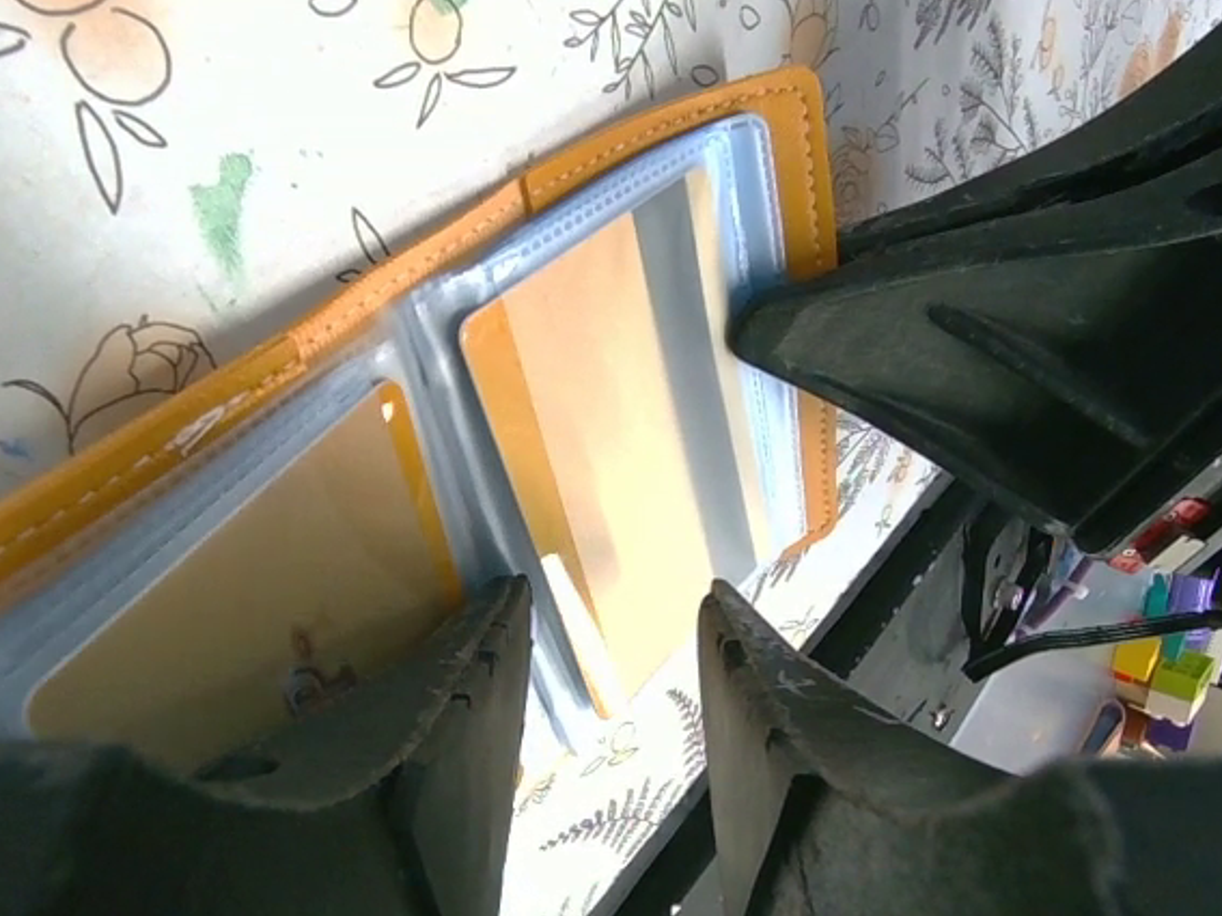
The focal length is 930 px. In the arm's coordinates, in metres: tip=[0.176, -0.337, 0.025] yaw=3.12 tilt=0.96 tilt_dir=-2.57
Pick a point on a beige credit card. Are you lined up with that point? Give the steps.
Beige credit card: at (315, 585)
Spot straight below the gripper: (576, 585)
Offset right in the picture ≈ -0.046 m
Offset up in the picture ≈ 0.020 m
Picture right, in the arm's axes = (cos(yaw), sin(yaw)) = (cos(3.12), sin(3.12)) = (-1.000, 0.022)
Picture up, in the arm's axes = (-sin(yaw), cos(yaw)) = (-0.022, -1.000)
Move = offset right × picture right + offset up × picture up = -0.046 × (-1.000, 0.022) + 0.020 × (-0.022, -1.000) = (0.046, -0.021) m
Goal = tip + move = (0.176, -0.337) + (0.046, -0.021) = (0.222, -0.358) m
Length of the move = √(0.046² + (-0.021)²) = 0.051 m
Lined up (within 0.02 m)? 0.051 ≥ 0.02, so no
